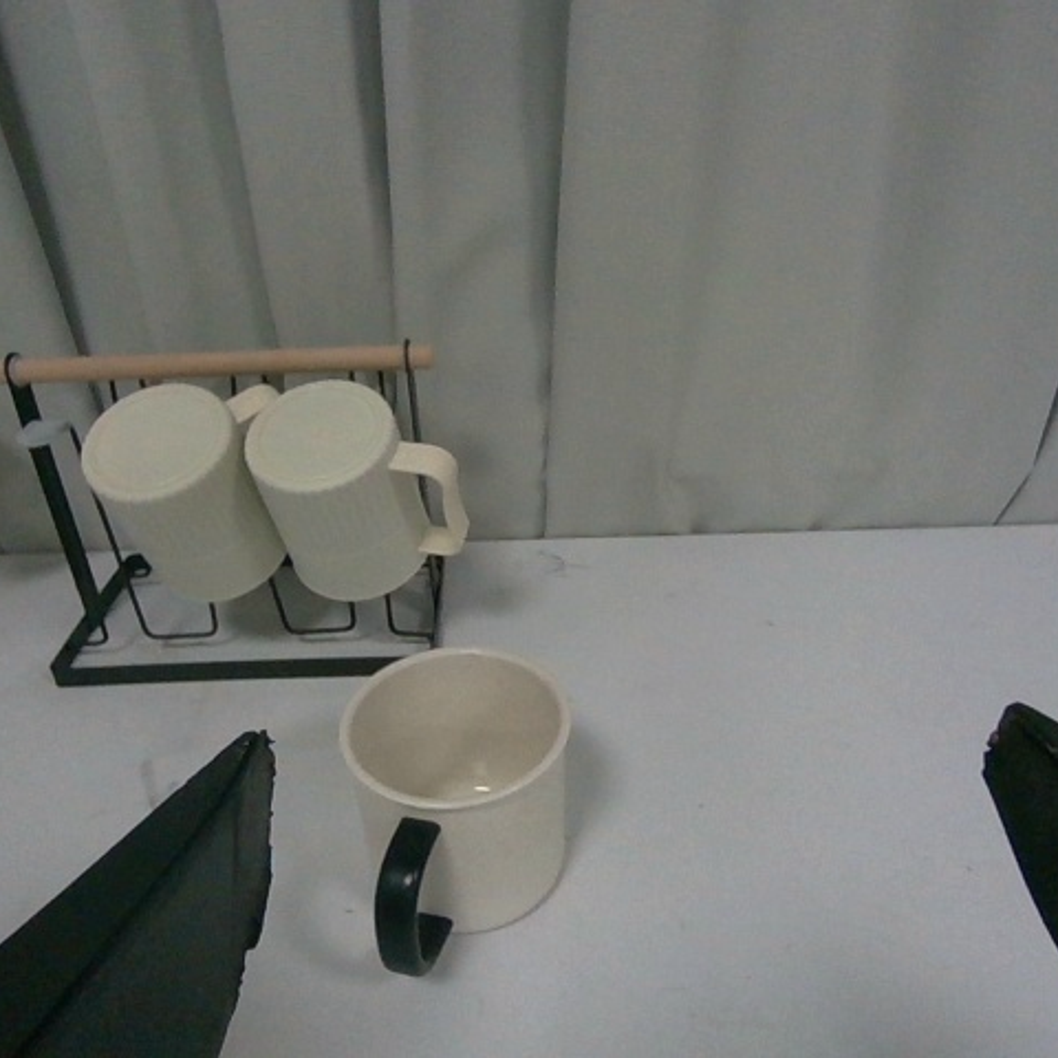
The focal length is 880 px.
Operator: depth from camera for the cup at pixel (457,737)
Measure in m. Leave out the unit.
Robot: 0.426
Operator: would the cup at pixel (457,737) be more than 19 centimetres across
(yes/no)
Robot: no
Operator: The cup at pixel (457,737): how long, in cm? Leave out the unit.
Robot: 12.1
